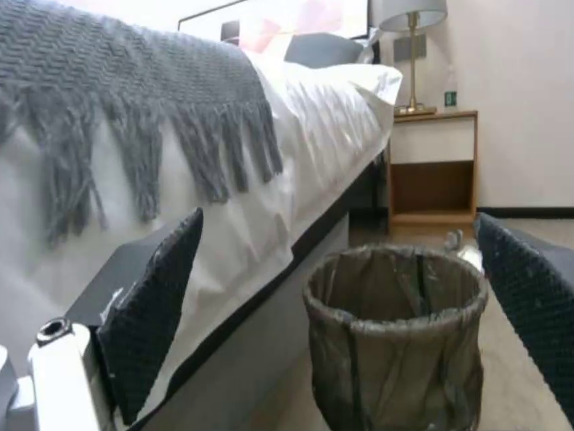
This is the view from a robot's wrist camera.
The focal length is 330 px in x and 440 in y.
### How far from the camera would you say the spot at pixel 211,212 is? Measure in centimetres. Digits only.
38.8

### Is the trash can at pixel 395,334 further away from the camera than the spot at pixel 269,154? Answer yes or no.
No

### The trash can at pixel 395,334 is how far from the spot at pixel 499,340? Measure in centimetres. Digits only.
61.5

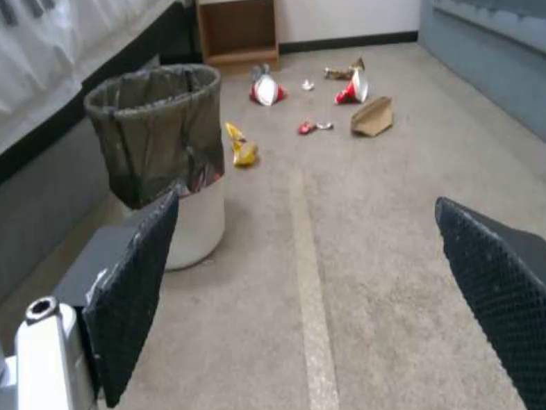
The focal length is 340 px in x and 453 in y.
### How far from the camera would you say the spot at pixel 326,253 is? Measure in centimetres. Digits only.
66.5

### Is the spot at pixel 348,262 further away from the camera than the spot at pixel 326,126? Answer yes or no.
No

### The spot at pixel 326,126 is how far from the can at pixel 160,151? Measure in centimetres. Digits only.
68.1

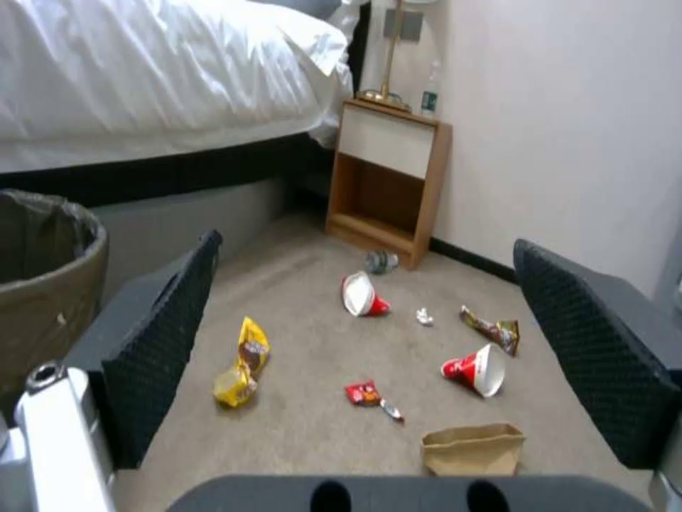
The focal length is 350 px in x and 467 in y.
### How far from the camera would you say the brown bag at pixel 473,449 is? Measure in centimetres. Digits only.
59.5

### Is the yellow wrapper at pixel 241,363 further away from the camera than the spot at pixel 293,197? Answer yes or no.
No

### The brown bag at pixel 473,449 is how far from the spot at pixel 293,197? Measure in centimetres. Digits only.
117.7

